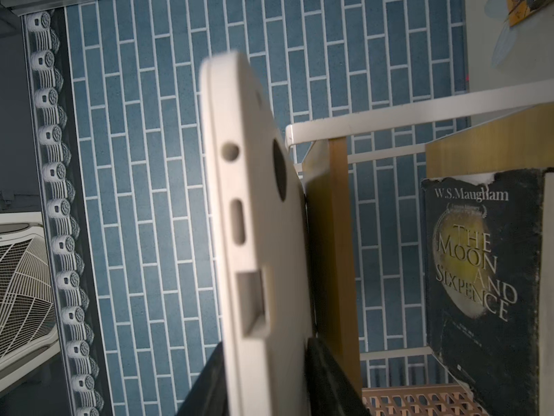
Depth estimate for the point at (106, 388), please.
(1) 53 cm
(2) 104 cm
1
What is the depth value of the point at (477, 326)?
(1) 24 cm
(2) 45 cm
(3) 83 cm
1
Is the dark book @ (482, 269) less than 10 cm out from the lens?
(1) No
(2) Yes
1
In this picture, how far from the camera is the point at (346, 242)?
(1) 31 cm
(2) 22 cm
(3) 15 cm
3
